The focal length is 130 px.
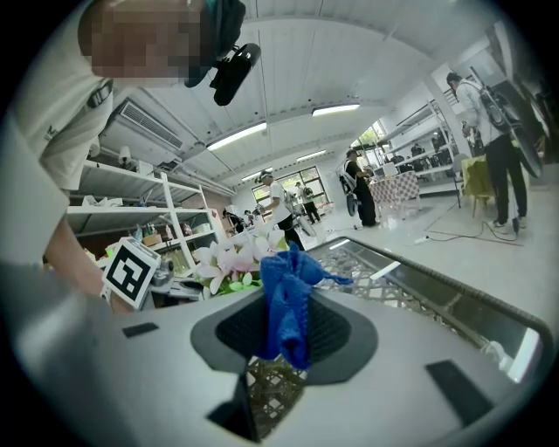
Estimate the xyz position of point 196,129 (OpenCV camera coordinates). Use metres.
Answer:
(-1.635, -1.727, 1.877)

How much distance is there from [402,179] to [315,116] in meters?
2.51

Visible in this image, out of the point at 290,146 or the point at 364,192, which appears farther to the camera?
the point at 290,146

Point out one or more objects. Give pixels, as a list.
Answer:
- blue cloth [285,306]

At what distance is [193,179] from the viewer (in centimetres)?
286.9

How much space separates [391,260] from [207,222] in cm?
286.2

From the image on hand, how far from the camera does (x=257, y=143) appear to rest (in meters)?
3.23

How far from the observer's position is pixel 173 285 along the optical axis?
0.14 meters

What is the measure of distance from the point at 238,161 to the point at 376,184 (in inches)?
150.23

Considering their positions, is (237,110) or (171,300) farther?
(237,110)

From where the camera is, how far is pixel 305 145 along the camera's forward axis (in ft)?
13.72

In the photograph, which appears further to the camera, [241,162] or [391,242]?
[241,162]

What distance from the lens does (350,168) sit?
2062mm

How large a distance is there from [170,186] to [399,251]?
3.10 m

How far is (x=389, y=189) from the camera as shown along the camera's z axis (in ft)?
6.24

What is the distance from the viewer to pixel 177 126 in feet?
5.14

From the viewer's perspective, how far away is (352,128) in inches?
148.06

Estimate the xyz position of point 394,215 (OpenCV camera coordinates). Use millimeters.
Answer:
(2234, -145, 2232)
